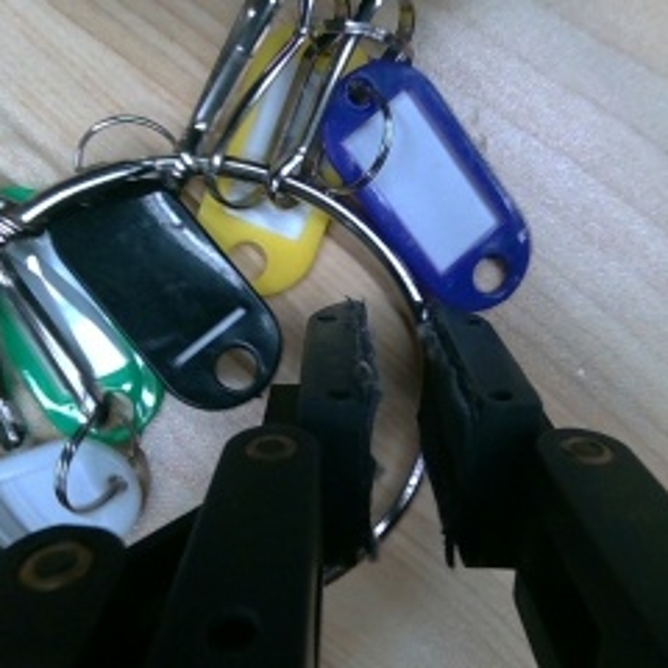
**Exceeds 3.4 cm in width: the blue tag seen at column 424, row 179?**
Nope.

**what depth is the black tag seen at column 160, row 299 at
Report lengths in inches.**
Roughly 3.9 in.

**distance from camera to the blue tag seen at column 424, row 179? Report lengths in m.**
0.104 m from the camera.

